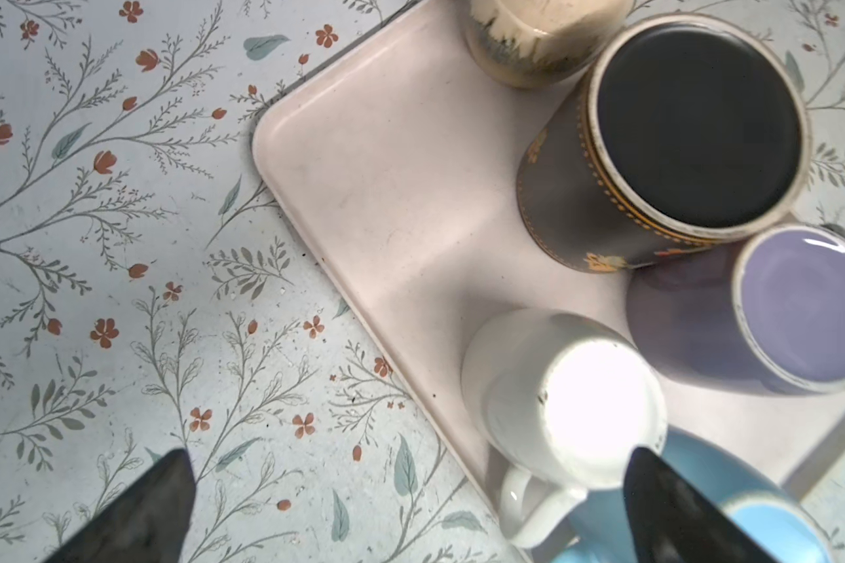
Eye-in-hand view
> Seen from the camera, would moving leftward make the gripper's sideways miss of the blue mug located at (745, 495) worse?
a: yes b: no
a
> Which side of the image centre has room free of the black mug located at (667, 160), right or left?
a: left b: right
a
> Pulling the blue mug located at (745, 495) toward the side edge of the photo it's closest to: right or left?
a: left b: right
b
> Which of the blue mug located at (745, 495) or the white mug located at (558, 383) has the larger y coordinate if y increases downward in the image?
a: the blue mug b: the white mug
a
